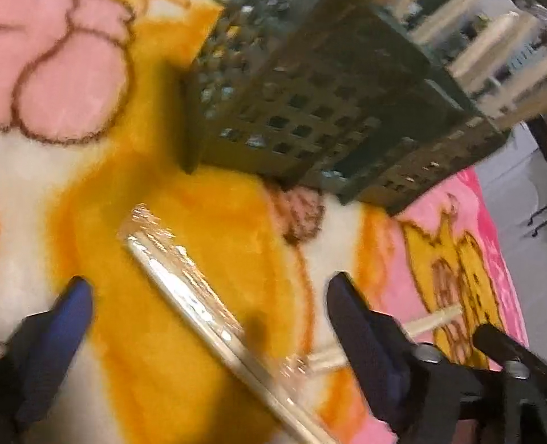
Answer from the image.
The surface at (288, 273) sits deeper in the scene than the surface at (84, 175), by 1.8 in.
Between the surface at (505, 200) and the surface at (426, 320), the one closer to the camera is the surface at (426, 320).
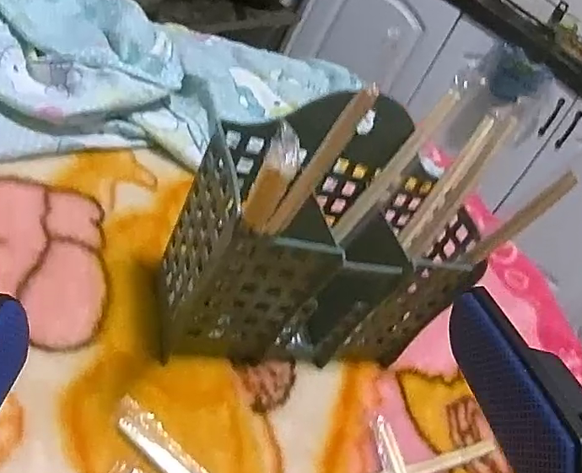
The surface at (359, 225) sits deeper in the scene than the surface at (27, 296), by 1.9 in.
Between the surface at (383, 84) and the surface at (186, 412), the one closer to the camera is the surface at (186, 412).
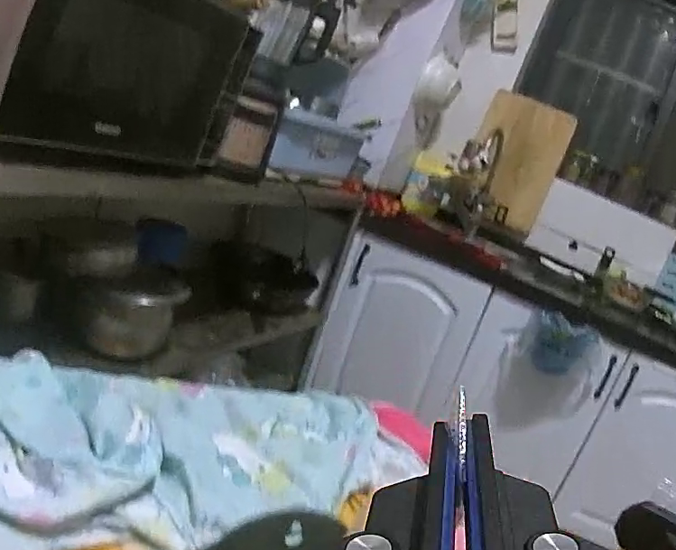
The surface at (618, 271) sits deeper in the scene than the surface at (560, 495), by 13.8 in.
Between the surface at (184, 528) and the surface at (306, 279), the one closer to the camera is the surface at (184, 528).
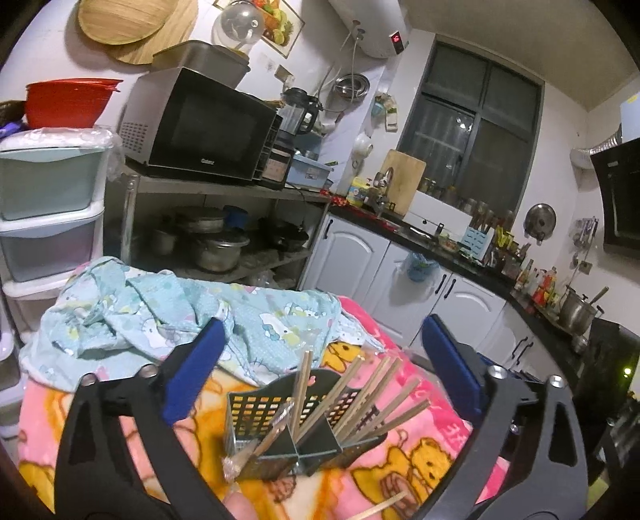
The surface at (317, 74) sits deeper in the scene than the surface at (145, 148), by 33.3 in.
